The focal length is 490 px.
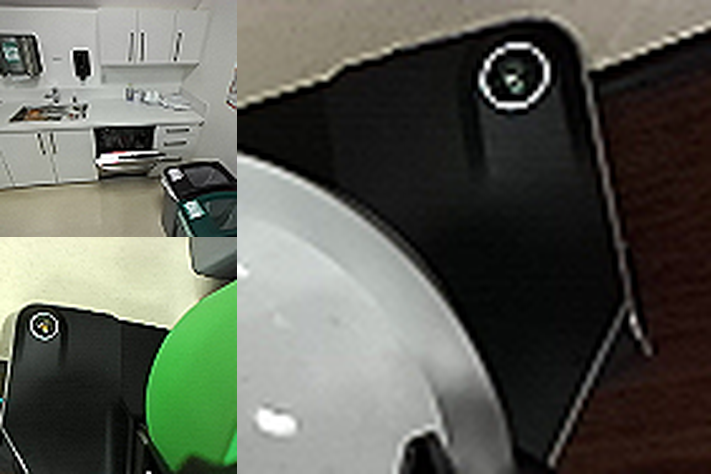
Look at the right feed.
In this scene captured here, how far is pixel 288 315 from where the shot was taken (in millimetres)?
150

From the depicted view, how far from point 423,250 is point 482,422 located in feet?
0.967

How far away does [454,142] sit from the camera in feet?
1.364

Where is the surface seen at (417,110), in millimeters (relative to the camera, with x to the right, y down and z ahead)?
(-49, -110, 421)

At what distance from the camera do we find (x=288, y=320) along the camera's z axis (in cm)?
15.0

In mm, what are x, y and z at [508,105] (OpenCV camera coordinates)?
(27, -107, 407)

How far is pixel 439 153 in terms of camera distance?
0.418m

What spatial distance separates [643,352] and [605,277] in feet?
0.298

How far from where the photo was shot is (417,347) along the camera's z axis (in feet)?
0.456

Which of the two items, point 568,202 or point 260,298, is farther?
point 568,202

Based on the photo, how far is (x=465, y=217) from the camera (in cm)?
41.2

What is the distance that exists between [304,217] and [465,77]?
31.1 centimetres

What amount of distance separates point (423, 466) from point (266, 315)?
76mm

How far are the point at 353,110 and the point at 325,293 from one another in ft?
1.044

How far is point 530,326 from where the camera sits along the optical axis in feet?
1.325

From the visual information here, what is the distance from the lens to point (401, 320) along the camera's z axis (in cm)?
13.8

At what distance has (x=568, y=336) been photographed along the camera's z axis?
39.9 cm

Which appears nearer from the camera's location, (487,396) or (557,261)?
(487,396)

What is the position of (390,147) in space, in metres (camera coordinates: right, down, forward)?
(-0.073, -0.079, 0.424)

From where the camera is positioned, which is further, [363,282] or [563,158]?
[563,158]

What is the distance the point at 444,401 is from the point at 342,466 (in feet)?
0.142
